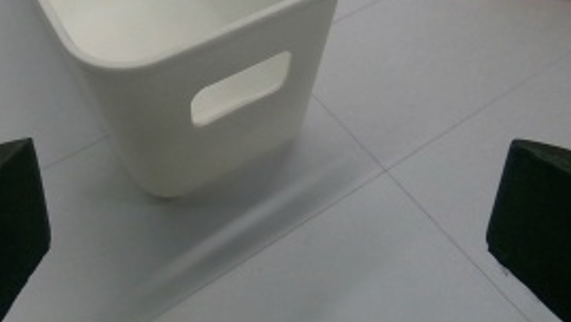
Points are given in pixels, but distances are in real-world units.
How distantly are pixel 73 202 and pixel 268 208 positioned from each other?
0.297 feet

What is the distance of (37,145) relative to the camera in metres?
0.220

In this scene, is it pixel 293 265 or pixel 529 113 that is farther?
pixel 529 113

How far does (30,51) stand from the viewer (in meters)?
0.253

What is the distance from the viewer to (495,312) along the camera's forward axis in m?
0.191

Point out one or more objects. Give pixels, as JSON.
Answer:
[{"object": "white bin", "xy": [200, 37]}]

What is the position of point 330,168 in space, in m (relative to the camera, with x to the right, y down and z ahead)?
(0.021, 0.004, 0.223)

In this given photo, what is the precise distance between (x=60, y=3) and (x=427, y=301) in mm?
260

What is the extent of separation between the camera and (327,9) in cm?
15.8

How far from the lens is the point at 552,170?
82 millimetres

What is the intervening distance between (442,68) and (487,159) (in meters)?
0.059

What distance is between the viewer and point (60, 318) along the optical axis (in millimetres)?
174

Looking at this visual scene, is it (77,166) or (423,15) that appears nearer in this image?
(77,166)

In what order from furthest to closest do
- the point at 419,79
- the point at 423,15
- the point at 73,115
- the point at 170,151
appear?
the point at 423,15 > the point at 419,79 > the point at 73,115 > the point at 170,151

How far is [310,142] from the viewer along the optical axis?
0.757 ft

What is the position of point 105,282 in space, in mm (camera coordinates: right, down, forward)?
(-76, 51, 184)

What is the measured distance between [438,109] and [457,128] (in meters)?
0.014

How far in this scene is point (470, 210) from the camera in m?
0.216
